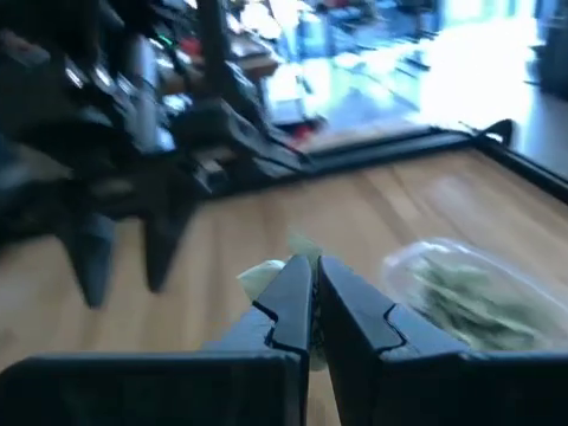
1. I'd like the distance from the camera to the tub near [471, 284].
around 30.3 cm
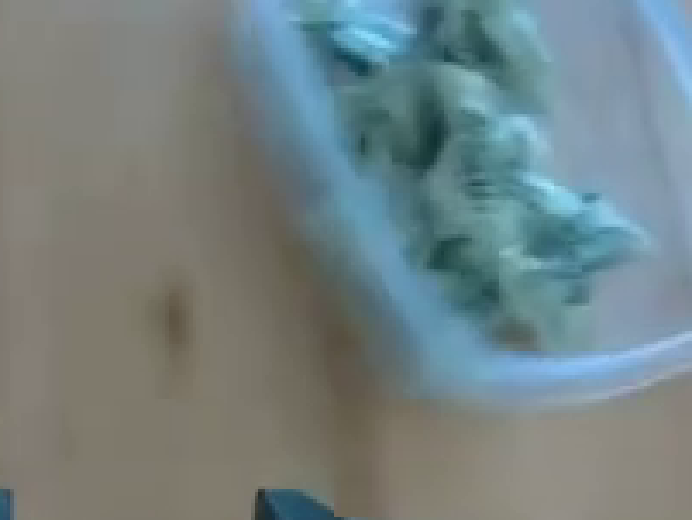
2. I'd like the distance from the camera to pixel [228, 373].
around 26.5 cm
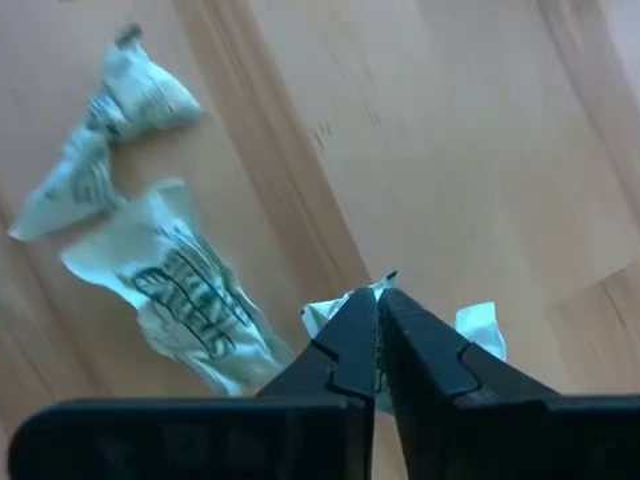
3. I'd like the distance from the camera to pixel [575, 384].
around 12.5 cm
